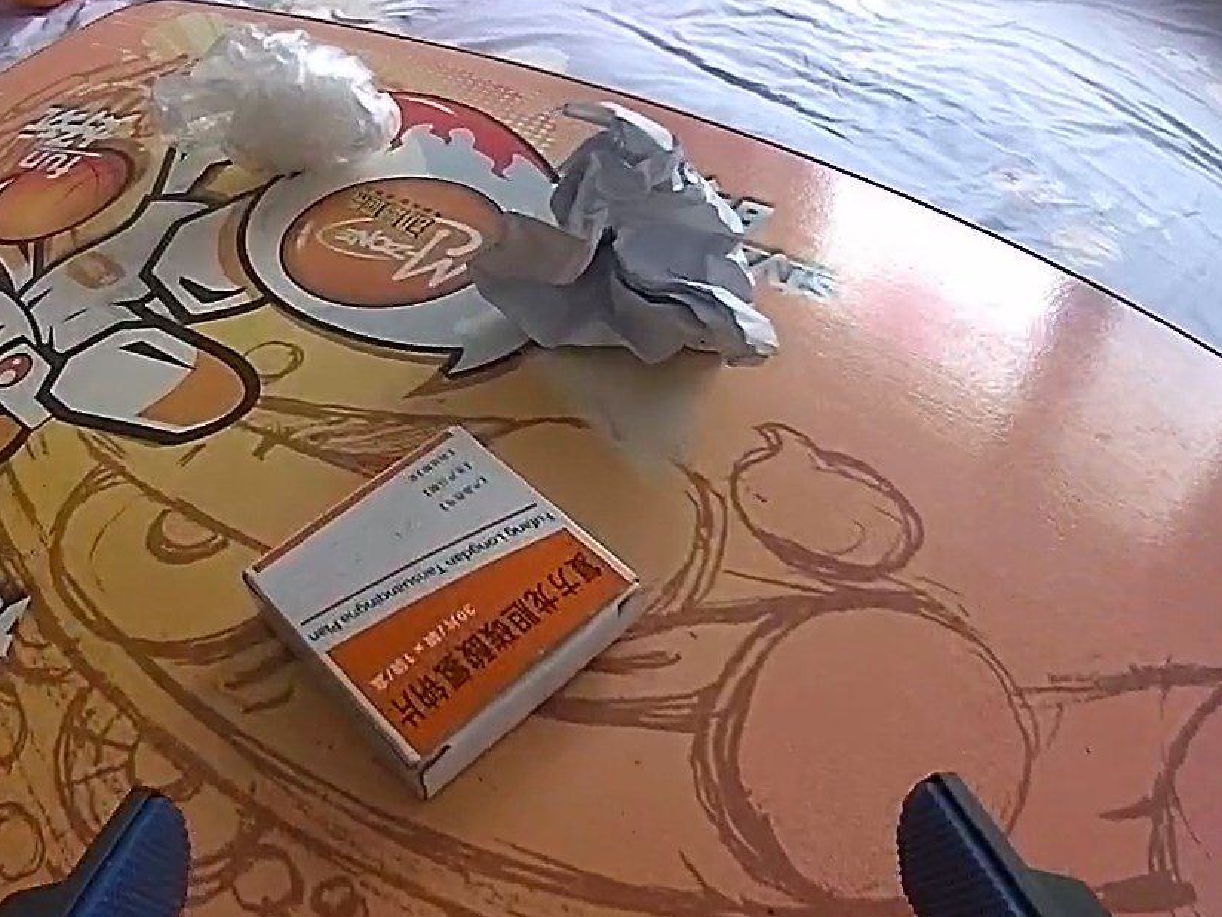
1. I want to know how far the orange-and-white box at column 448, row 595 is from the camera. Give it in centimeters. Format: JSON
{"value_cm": 15.0}
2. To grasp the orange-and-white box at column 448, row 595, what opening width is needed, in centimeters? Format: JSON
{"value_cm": 5.0}
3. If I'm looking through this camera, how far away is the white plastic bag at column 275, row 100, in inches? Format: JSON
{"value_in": 9.0}
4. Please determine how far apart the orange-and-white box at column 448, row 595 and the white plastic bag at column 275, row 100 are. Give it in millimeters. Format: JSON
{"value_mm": 167}
